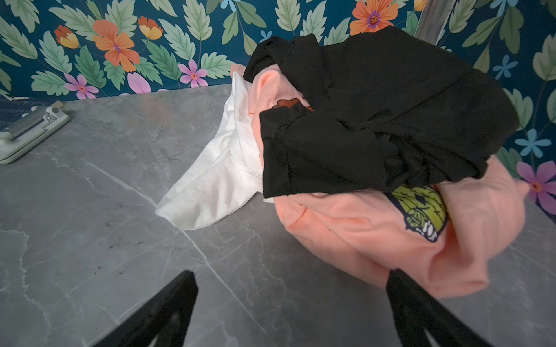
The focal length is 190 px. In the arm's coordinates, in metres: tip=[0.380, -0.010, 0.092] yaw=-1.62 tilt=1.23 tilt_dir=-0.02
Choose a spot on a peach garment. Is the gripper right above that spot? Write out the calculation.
Peach garment: at (352, 228)
Spot straight below the gripper: (297, 312)
Offset right in the picture ~ 0.042 m
Offset up in the picture ~ 0.036 m
Picture right, in the arm's axes = (cos(yaw), sin(yaw)) = (cos(-1.62), sin(-1.62)) = (-0.049, -0.999)
Picture up, in the arm's axes = (-sin(yaw), cos(yaw)) = (0.999, -0.049)
Move = offset right * picture right + offset up * picture up = 0.042 * (-0.049, -0.999) + 0.036 * (0.999, -0.049) = (0.034, -0.044) m
Goal = tip + move = (0.380, -0.010) + (0.034, -0.044) = (0.414, -0.054) m
Distance to move = sqrt(0.034**2 + (-0.044)**2) = 0.056 m
Lined up (within 0.02 m)? 0.056 >= 0.02, so no
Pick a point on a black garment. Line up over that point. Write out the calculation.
Black garment: at (412, 118)
Spot straight below the gripper: (297, 312)
Offset right in the picture ~ 0.106 m
Offset up in the picture ~ 0.112 m
Picture right, in the arm's axes = (cos(yaw), sin(yaw)) = (cos(-1.62), sin(-1.62)) = (-0.049, -0.999)
Picture up, in the arm's axes = (-sin(yaw), cos(yaw)) = (0.999, -0.049)
Move = offset right * picture right + offset up * picture up = 0.106 * (-0.049, -0.999) + 0.112 * (0.999, -0.049) = (0.107, -0.111) m
Goal = tip + move = (0.380, -0.010) + (0.107, -0.111) = (0.487, -0.121) m
Distance to move = sqrt(0.107**2 + (-0.111)**2) = 0.154 m
Lined up already (within 0.02 m)? 0.154 >= 0.02, so no
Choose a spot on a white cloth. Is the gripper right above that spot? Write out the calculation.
White cloth: at (221, 181)
Spot straight below the gripper: (297, 312)
Offset right in the picture ~ -0.074 m
Offset up in the picture ~ 0.102 m
Picture right, in the arm's axes = (cos(yaw), sin(yaw)) = (cos(-1.62), sin(-1.62)) = (-0.049, -0.999)
Picture up, in the arm's axes = (-sin(yaw), cos(yaw)) = (0.999, -0.049)
Move = offset right * picture right + offset up * picture up = -0.074 * (-0.049, -0.999) + 0.102 * (0.999, -0.049) = (0.106, 0.069) m
Goal = tip + move = (0.380, -0.010) + (0.106, 0.069) = (0.486, 0.059) m
Distance to move = sqrt(0.106**2 + 0.069**2) = 0.126 m
Lined up (within 0.02 m)? 0.126 >= 0.02, so no
